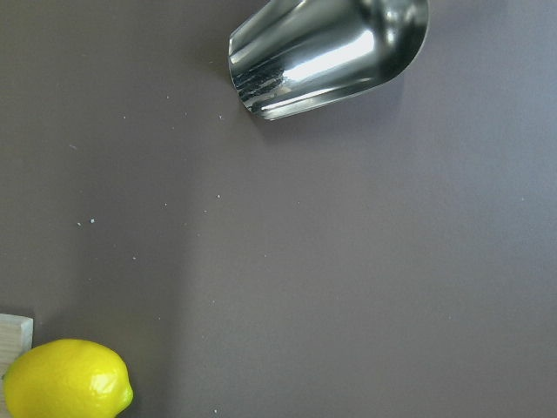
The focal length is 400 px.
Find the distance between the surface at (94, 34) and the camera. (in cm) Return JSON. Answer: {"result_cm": 31.3}
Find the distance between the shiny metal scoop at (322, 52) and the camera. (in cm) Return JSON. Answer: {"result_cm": 29.5}
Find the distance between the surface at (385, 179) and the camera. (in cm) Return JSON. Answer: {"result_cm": 33.0}
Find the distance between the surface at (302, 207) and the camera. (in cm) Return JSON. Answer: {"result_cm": 32.9}
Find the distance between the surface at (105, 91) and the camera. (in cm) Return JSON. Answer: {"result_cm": 31.7}
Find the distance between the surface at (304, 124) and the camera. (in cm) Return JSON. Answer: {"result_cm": 32.4}
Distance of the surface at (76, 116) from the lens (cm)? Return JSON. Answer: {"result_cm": 31.7}
